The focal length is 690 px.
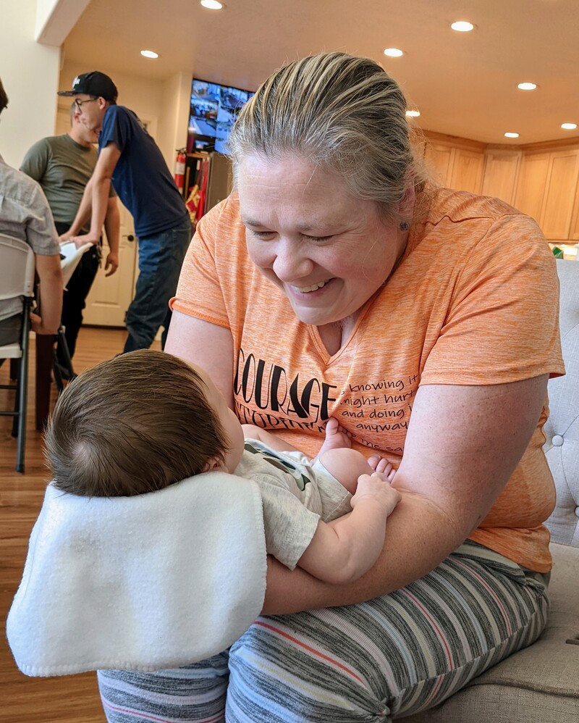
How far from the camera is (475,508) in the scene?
3.07 ft

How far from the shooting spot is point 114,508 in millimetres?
738

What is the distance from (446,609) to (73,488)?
19.6 inches

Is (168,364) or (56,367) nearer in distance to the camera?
(168,364)

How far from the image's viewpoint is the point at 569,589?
1159 mm

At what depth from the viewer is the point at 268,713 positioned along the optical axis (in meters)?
0.79

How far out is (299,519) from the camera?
0.79m

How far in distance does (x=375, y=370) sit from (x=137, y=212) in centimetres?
286

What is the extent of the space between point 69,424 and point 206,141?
6584mm

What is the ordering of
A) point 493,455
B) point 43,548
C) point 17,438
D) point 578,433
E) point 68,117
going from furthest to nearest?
point 68,117
point 17,438
point 578,433
point 493,455
point 43,548

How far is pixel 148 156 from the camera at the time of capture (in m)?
3.62

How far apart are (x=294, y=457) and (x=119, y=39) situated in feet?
19.4

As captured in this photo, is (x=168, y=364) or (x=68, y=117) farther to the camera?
(x=68, y=117)

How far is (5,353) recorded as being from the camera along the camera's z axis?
2.72 metres

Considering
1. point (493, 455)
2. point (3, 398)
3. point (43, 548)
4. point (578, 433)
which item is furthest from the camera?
point (3, 398)

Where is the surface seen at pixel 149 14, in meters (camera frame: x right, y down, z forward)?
(-1.07, -2.64, 5.26)

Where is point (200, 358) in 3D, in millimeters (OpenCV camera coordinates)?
(-150, -4, 1157)

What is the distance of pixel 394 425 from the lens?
1039 mm

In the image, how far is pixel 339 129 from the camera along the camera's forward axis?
88cm

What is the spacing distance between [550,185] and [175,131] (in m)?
4.25

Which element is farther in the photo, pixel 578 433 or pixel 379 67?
pixel 578 433

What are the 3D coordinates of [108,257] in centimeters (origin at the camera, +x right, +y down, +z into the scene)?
(-111, -64, 425)

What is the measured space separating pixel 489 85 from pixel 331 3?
2022 mm
